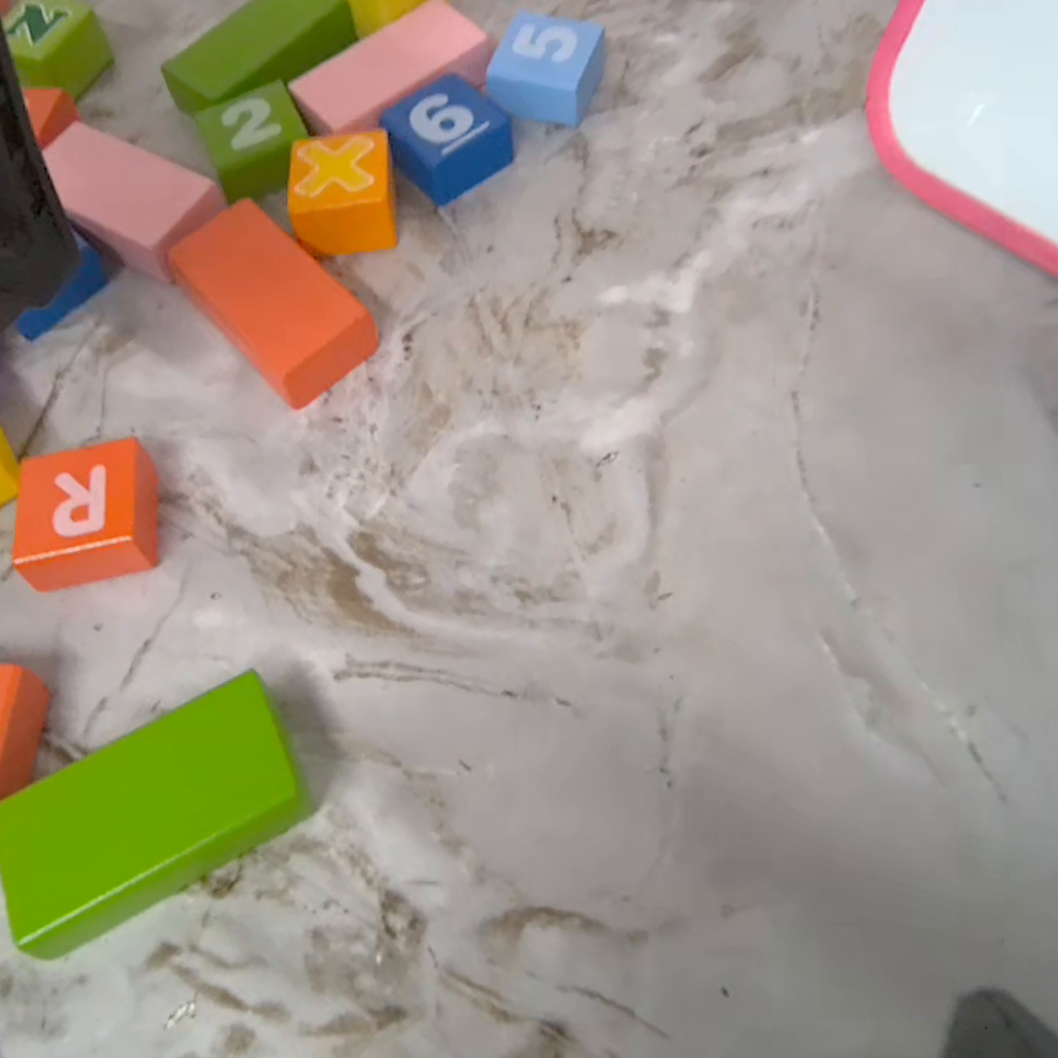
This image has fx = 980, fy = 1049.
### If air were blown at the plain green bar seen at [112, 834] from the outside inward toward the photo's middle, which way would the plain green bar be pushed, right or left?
right

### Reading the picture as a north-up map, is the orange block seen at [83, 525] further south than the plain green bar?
no

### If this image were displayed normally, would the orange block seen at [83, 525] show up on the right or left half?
left

